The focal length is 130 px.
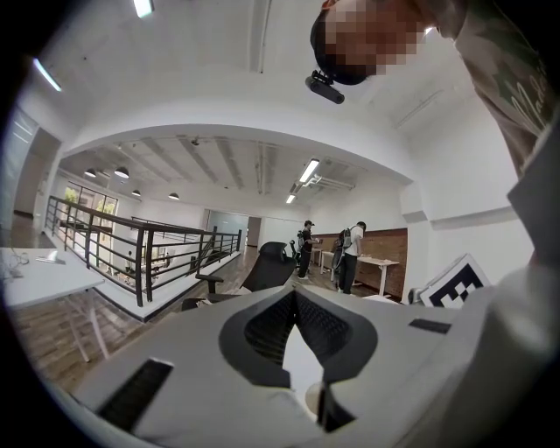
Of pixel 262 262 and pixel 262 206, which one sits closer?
pixel 262 262

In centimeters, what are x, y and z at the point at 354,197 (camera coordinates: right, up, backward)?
(185.3, 65.6, -332.0)

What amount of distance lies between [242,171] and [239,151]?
3.910 feet

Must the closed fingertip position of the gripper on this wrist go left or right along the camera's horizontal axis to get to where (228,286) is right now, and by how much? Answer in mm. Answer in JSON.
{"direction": "left", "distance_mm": 1048}

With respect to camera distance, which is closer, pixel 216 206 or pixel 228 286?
pixel 228 286

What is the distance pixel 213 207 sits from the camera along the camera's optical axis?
15.292 feet

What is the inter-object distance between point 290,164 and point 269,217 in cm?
208.9

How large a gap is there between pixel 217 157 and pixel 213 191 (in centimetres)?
144.5

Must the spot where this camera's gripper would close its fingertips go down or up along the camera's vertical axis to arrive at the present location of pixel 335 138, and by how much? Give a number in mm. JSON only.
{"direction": "up", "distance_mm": 971}

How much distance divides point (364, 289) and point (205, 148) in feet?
17.748

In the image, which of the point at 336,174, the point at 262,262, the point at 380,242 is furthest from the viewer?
the point at 336,174

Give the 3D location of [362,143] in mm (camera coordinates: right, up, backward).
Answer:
(931, 949, -1348)

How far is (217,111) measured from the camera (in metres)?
1.077

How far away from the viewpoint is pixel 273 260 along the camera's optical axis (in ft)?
3.407

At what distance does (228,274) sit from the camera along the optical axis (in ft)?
9.138

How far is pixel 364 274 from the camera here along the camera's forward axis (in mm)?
2548

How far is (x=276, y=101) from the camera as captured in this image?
1.204m

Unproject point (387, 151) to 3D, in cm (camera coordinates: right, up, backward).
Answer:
(138.5, 96.0, -143.2)

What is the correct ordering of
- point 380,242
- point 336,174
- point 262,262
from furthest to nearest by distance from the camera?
point 336,174 > point 380,242 > point 262,262

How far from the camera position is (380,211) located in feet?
8.160

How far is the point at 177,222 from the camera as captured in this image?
4337mm

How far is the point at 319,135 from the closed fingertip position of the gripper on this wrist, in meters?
1.531

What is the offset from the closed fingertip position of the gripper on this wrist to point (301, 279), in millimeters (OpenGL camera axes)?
(377, -1421, -3069)

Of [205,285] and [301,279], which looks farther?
[301,279]

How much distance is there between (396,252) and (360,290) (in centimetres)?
105.2

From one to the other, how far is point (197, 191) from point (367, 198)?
18.977 ft

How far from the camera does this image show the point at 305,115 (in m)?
1.243
